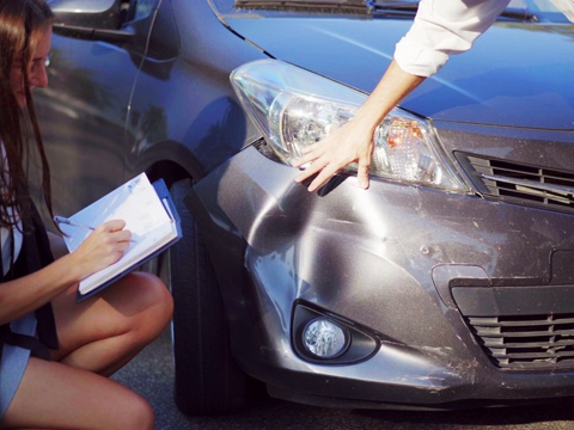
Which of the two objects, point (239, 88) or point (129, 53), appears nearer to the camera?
point (239, 88)

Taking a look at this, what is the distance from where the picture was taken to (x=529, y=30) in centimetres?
372

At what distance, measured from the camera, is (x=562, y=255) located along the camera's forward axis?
2.76 meters

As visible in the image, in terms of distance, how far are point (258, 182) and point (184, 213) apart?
0.45 meters

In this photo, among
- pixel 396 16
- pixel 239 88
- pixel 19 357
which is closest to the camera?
pixel 19 357

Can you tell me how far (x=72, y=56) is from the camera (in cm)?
431

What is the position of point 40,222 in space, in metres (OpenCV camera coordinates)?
(-0.61, 0.02, 2.83)

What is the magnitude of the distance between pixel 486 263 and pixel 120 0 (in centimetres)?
187

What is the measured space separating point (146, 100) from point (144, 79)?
3.8 inches

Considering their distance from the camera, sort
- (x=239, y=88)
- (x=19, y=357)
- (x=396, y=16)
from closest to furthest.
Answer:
(x=19, y=357) < (x=239, y=88) < (x=396, y=16)

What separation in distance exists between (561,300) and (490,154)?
393 mm

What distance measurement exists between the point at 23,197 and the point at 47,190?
0.51ft

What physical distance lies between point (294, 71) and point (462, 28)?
531mm

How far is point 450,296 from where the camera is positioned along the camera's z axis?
2.73m

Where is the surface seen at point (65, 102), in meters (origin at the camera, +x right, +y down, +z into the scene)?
(-0.84, -0.43, 4.33)

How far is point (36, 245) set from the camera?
2.74 meters

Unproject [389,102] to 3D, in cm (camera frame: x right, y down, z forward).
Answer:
(24, -27, 270)

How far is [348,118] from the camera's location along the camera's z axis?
9.39ft

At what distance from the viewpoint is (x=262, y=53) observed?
3154 millimetres

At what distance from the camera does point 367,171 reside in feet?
9.03

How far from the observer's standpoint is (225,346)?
319 cm

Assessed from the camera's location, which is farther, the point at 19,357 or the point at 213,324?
the point at 213,324

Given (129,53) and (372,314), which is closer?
(372,314)
